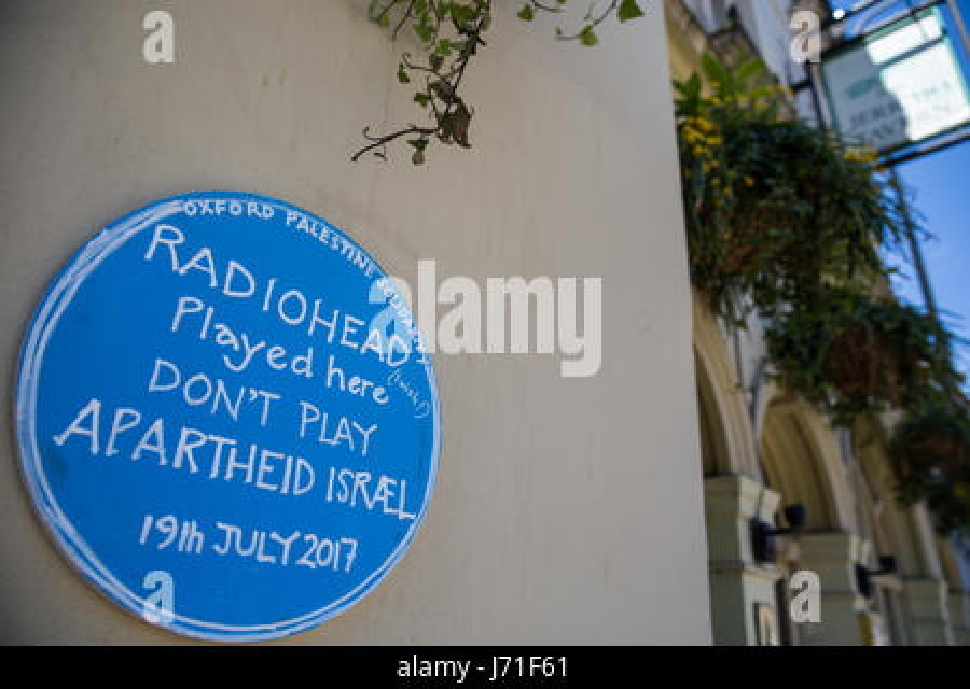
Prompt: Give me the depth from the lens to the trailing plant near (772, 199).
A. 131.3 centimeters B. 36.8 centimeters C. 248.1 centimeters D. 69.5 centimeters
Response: C.

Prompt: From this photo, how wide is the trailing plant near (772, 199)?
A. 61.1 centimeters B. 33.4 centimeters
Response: A.

